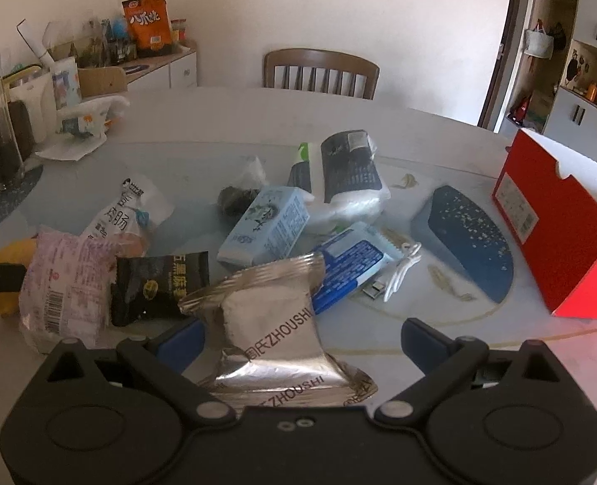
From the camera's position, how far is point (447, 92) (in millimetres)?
1160

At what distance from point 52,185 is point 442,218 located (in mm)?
478

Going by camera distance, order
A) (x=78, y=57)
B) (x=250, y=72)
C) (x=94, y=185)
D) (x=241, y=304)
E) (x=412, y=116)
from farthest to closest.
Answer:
(x=250, y=72), (x=78, y=57), (x=412, y=116), (x=94, y=185), (x=241, y=304)

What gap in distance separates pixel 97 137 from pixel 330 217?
1.291 ft

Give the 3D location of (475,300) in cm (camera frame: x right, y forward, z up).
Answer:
(14.9, 22.9, -4.8)

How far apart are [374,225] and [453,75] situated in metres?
1.24

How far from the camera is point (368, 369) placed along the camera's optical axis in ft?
0.59

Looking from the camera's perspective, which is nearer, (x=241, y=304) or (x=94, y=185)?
(x=241, y=304)

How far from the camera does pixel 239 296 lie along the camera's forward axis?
14.1cm

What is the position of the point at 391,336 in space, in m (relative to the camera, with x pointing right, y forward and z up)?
(0.064, 0.201, -0.064)

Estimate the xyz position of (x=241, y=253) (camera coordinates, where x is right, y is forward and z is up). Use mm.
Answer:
(-37, 201, -7)

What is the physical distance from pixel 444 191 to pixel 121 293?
1.192ft

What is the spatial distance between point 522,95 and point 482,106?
5.908 ft

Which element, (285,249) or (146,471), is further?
(285,249)

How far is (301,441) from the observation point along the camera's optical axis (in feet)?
0.16

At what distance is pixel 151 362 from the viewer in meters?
0.07

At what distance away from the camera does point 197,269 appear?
19.6 cm

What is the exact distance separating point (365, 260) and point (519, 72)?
10.683ft

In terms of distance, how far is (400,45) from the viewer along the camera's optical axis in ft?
3.44

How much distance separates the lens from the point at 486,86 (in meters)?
1.11

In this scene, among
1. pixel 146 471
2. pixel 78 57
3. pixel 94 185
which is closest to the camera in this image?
pixel 146 471

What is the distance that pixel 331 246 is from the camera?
24.0 cm

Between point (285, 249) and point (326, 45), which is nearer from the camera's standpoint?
point (285, 249)
